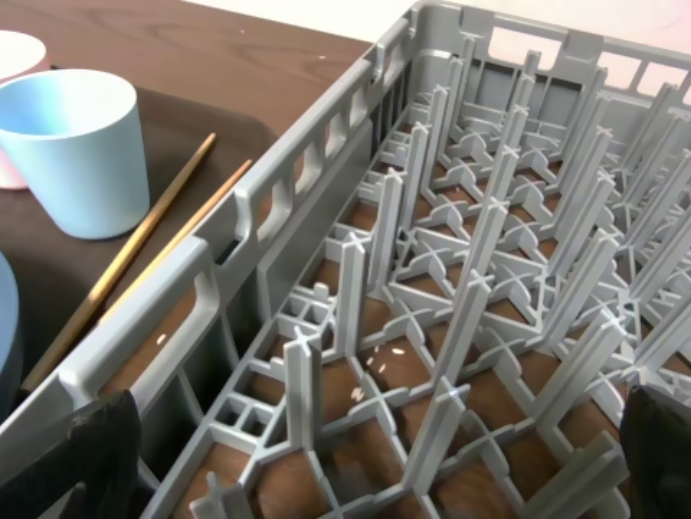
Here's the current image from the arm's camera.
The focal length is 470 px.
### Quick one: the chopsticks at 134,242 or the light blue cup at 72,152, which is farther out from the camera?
the chopsticks

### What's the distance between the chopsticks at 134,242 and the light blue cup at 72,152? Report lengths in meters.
0.067 meters

